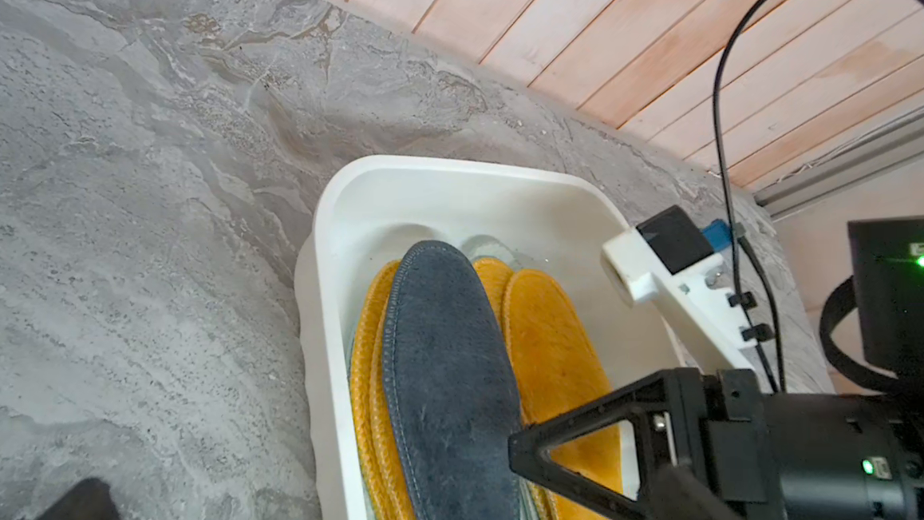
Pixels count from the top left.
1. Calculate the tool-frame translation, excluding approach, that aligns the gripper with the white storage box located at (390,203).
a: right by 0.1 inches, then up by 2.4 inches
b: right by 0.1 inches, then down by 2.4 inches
b
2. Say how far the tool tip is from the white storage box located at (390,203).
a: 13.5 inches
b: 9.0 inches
b
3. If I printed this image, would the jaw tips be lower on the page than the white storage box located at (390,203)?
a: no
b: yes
b
